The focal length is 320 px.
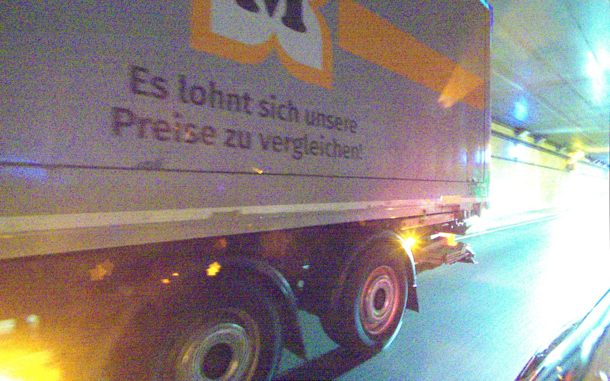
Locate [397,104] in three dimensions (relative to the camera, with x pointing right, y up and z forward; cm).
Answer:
(88, 73, 289)

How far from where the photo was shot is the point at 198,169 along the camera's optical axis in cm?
153

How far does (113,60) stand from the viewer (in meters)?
1.42

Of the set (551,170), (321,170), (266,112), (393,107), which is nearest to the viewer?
(266,112)

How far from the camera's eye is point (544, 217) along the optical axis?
16082 mm

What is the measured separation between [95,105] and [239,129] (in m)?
0.73

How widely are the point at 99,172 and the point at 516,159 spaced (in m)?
20.1

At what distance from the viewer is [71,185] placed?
1290 mm

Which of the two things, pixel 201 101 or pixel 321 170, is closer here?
pixel 201 101

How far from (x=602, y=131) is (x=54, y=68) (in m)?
24.9

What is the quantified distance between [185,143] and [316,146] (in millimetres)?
1030

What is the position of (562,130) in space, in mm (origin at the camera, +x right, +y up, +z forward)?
(14869, 3094, 17915)

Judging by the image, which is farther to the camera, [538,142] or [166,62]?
[538,142]

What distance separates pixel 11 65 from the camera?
1.18 meters

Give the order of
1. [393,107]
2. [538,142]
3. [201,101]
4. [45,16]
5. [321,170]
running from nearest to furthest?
[45,16] < [201,101] < [321,170] < [393,107] < [538,142]

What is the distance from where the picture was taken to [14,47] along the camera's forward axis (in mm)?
1180

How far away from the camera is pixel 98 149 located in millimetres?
1299

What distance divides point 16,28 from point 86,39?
22 cm

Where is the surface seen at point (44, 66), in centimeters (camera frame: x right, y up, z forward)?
(-100, 45, 123)

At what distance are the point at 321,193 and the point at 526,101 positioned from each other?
13435 mm

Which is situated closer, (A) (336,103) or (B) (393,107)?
(A) (336,103)

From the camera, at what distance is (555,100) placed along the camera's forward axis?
1175cm

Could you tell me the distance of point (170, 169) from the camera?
4.78ft
